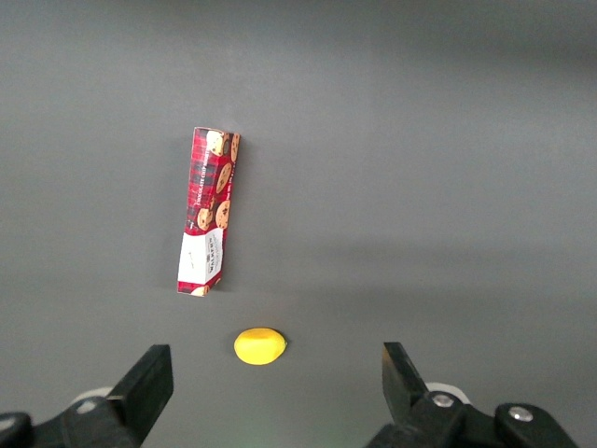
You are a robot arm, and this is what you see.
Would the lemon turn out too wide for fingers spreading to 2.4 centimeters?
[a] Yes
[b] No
[a] Yes
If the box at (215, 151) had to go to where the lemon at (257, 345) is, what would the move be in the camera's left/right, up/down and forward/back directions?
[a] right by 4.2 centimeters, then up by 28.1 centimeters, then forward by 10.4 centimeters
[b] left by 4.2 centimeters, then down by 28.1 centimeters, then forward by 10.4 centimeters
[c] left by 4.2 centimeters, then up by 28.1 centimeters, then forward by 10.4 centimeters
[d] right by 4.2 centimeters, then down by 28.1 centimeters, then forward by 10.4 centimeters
[d] right by 4.2 centimeters, then down by 28.1 centimeters, then forward by 10.4 centimeters
